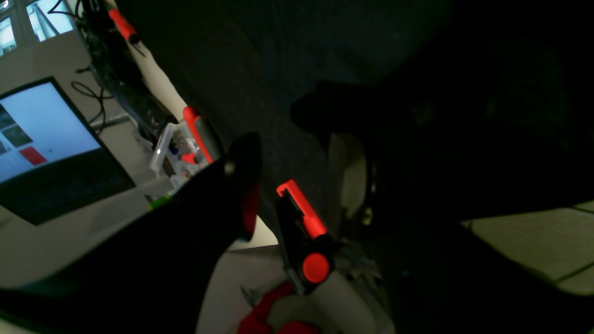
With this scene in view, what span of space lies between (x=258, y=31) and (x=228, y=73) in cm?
7.4

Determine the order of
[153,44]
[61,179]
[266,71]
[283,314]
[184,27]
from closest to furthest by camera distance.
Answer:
[266,71], [184,27], [153,44], [61,179], [283,314]

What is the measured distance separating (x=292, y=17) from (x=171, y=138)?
37.5 cm

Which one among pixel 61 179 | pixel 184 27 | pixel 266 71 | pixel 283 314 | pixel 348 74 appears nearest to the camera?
pixel 348 74

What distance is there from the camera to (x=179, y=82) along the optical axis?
33.7 centimetres

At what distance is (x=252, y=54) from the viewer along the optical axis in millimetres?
168

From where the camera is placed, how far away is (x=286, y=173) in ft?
0.750

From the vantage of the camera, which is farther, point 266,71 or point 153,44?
point 153,44

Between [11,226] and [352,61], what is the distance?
234.4cm

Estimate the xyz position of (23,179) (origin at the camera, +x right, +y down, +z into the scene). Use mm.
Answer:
(-971, 35, 860)

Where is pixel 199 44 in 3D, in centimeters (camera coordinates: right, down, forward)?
(-9.2, -11.3, 22.7)

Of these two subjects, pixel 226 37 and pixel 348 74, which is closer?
pixel 348 74

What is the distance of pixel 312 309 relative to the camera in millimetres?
1577

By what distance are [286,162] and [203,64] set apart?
131 millimetres

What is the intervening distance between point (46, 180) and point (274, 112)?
1.181m

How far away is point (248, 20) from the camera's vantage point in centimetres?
15.0

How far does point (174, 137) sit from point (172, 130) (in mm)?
20

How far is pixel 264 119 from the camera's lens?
20.6 centimetres

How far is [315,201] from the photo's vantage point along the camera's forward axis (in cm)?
21.4

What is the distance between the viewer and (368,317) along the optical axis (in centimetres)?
124.5

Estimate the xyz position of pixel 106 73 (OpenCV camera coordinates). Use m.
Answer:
(-0.442, -0.218, 0.565)

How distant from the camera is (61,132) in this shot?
81.1 cm

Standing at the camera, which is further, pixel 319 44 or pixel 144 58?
pixel 144 58
